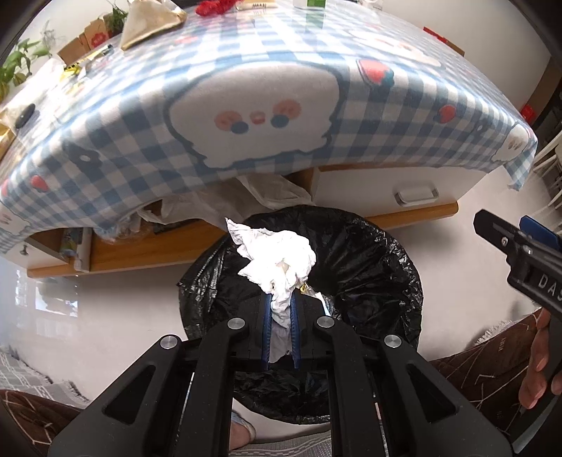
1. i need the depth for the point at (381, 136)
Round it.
14 cm
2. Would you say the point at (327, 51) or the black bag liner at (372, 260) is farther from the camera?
the black bag liner at (372, 260)
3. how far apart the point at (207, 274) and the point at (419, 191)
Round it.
36 cm
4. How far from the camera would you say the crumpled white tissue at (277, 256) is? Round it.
12 cm
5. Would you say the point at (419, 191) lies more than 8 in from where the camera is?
yes
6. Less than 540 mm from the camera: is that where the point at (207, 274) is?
yes
